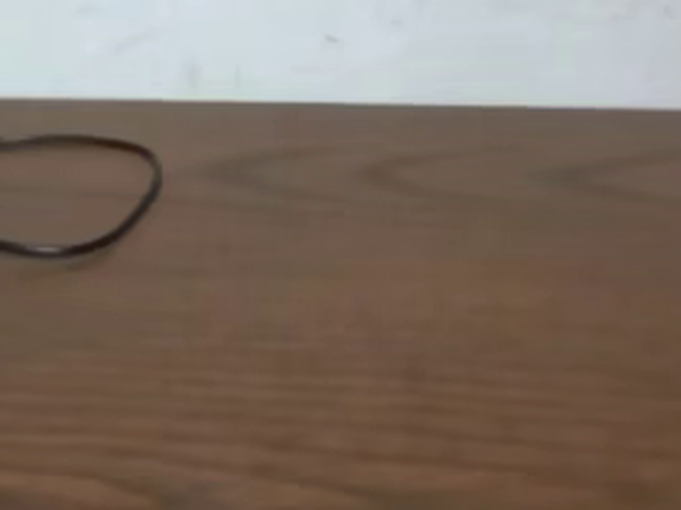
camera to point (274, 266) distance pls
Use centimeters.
44.7 cm or so.
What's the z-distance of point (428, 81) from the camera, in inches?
Looks like 23.9 in.
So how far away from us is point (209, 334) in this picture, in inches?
I'd estimate 15.7 in.
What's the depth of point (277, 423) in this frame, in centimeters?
35.2 cm, roughly.
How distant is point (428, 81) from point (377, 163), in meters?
0.095 m or so.
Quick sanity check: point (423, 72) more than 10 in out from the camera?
yes
